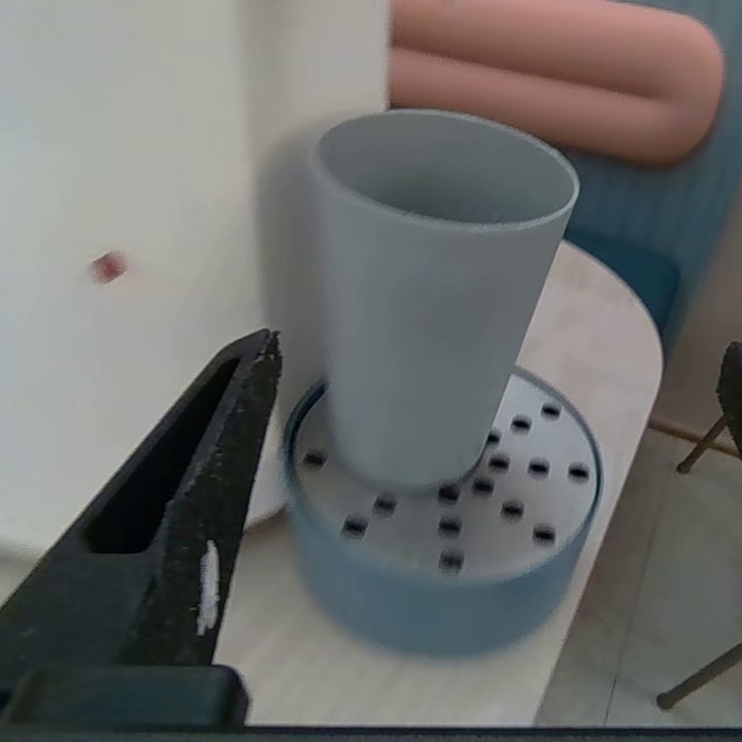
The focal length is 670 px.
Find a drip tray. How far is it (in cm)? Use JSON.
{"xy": [440, 565], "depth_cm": 22.4}
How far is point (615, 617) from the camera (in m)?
1.143
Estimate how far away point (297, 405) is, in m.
0.268
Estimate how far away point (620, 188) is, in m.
1.169
